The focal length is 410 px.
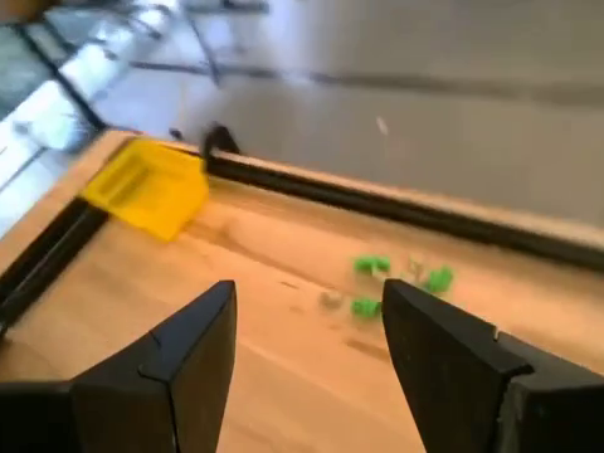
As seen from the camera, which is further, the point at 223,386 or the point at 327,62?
the point at 327,62

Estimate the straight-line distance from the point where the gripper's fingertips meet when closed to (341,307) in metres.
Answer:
0.292

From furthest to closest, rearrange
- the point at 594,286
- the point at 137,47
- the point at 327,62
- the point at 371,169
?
the point at 137,47 > the point at 327,62 > the point at 371,169 > the point at 594,286

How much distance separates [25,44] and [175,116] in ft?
2.667

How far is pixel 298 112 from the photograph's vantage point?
6.691 ft

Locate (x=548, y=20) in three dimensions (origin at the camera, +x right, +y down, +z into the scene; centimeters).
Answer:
(112.4, -94.3, 191.9)

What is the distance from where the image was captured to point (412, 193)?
44.0cm

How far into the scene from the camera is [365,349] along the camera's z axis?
1.193ft

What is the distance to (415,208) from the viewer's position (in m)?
0.421

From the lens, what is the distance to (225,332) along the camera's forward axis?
0.087m

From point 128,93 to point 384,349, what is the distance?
2.854 metres

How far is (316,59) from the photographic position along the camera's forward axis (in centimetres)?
227.4

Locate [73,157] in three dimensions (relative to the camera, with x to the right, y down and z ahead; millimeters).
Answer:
(-1387, -417, 2383)

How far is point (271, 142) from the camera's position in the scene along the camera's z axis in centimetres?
195.7

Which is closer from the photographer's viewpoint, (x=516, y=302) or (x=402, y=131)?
(x=516, y=302)

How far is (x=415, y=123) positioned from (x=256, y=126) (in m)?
0.783

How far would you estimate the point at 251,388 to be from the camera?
0.370m

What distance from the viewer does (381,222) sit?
1.441 feet

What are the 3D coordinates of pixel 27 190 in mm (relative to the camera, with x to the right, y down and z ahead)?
(-1634, -213, 2310)

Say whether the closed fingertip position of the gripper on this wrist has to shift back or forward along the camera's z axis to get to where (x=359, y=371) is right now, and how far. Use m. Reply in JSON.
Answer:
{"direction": "forward", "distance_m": 0.244}

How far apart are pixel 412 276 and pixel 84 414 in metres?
0.379

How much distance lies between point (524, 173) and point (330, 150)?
29.49 inches

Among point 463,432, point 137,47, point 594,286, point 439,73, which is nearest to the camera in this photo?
point 463,432

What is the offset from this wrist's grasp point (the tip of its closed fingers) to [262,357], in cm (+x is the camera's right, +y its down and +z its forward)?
(-4.2, 10.6, 27.5)

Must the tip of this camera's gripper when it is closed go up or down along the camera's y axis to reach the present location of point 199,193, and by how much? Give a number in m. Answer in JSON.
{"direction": "up", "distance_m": 0.062}

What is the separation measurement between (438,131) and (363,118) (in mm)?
344

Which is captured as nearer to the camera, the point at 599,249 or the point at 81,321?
the point at 599,249
